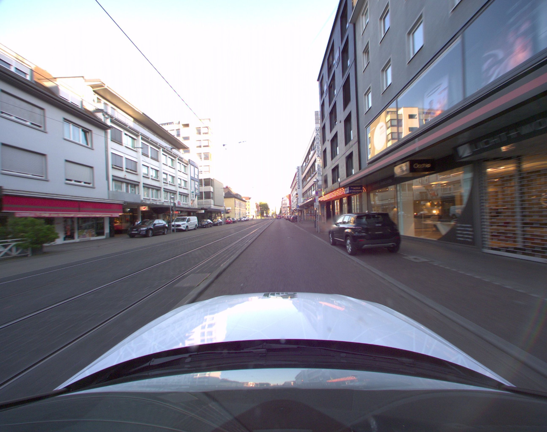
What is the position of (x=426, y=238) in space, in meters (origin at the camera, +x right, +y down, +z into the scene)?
(6.68, 1.06, 9.17)

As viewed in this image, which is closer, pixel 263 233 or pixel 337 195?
pixel 263 233

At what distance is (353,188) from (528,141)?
9.83 m

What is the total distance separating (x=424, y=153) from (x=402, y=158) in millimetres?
717

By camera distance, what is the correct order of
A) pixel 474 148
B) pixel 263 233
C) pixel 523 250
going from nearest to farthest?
1. pixel 523 250
2. pixel 474 148
3. pixel 263 233

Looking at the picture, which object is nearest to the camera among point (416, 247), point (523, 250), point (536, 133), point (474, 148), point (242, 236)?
point (536, 133)

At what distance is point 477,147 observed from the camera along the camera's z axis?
597cm

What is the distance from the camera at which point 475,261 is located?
5.67 metres

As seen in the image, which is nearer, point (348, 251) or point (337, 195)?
point (348, 251)

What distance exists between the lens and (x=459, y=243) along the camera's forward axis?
751 centimetres

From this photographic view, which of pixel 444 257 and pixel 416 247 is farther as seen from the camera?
pixel 416 247

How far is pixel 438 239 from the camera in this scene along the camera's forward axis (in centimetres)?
845

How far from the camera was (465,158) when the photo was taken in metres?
6.47

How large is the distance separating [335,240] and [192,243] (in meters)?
7.72

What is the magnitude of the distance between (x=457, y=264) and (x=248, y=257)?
618 centimetres

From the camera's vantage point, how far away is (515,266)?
16.4 feet

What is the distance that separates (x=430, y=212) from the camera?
15.1 metres

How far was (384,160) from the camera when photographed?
360 inches

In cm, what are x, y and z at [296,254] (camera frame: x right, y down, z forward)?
(76, 153, 806)

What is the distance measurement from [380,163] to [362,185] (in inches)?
215

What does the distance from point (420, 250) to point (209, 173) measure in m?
50.0

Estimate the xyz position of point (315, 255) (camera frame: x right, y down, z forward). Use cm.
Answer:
(140, 151, 759)

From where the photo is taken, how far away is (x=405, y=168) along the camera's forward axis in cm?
814
